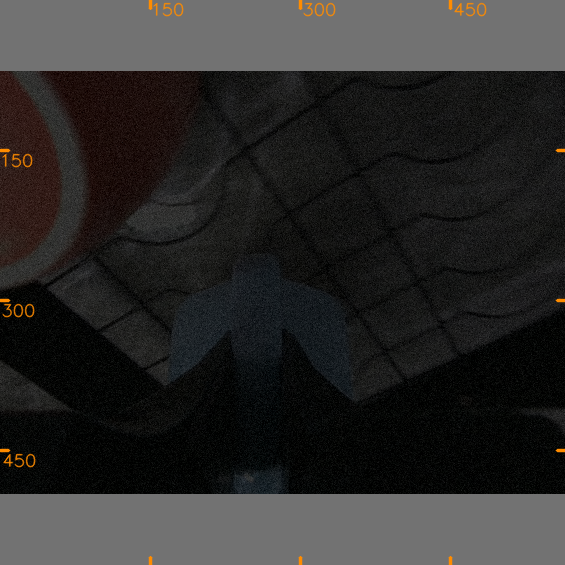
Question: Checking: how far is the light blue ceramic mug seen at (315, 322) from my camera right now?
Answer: 0.160 metres

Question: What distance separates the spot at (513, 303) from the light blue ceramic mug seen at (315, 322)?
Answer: 0.164 metres

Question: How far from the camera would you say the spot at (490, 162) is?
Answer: 0.202 metres

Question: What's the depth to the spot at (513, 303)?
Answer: 0.256 metres

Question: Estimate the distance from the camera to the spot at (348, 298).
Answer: 0.244 metres

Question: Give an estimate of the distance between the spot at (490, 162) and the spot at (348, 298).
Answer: 0.102 metres

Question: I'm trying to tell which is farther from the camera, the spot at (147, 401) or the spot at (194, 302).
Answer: The spot at (194, 302)

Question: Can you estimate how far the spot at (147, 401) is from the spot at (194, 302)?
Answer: 0.084 metres

